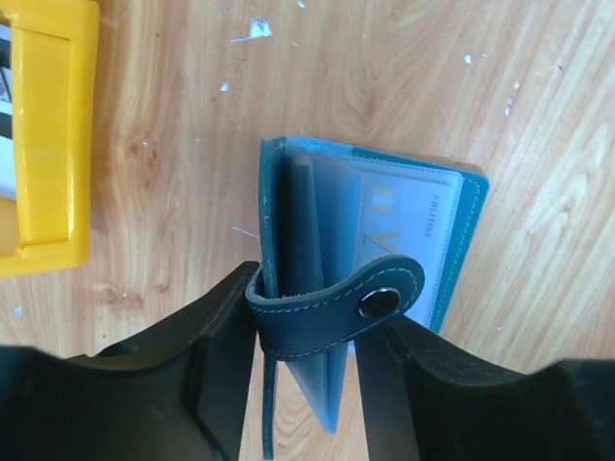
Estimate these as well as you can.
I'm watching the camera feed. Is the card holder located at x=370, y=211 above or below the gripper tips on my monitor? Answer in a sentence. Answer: In the picture, the card holder located at x=370, y=211 is above the gripper tips.
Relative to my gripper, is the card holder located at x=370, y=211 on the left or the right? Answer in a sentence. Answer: It's right for the card holder.
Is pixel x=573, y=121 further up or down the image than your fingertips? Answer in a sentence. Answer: In the image, pixel x=573, y=121 appears further up.
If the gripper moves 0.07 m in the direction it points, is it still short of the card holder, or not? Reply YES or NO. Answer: NO
